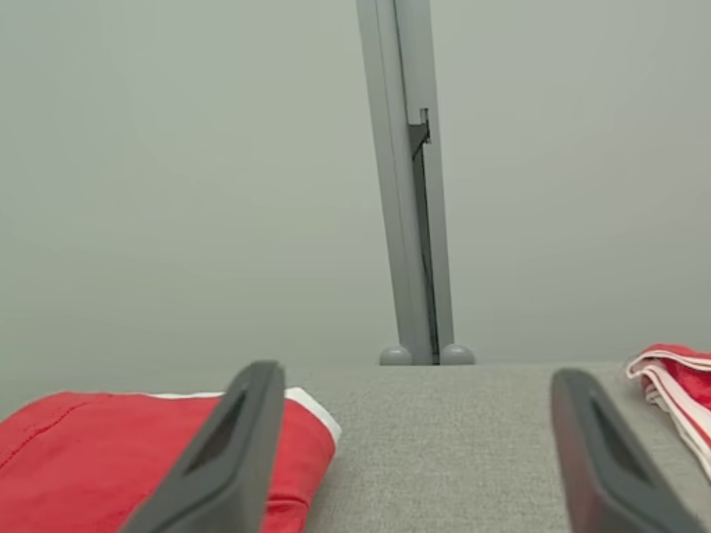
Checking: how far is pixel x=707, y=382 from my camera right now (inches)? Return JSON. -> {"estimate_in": 14.3}
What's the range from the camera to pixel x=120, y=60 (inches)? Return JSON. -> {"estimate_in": 29.5}
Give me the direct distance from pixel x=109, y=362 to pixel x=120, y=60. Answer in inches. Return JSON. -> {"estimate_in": 14.5}
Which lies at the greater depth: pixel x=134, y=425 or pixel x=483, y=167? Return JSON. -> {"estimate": "pixel x=483, y=167"}
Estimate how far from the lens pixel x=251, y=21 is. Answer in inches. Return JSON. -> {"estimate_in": 27.7}
